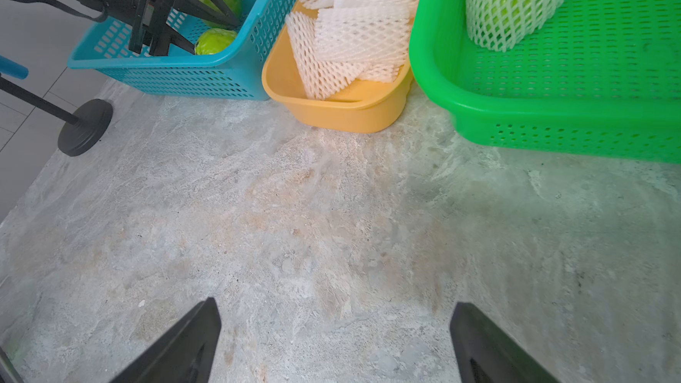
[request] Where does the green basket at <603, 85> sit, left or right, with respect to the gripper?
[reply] right
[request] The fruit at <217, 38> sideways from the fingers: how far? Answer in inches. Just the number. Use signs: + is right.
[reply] -6.2
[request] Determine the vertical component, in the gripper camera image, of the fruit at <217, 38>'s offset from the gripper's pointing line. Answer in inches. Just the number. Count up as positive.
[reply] +3.0
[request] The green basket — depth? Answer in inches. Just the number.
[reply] 9.1
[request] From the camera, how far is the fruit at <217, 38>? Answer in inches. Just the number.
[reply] 13.5
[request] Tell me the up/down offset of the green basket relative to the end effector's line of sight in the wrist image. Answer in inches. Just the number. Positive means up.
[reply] +1.8
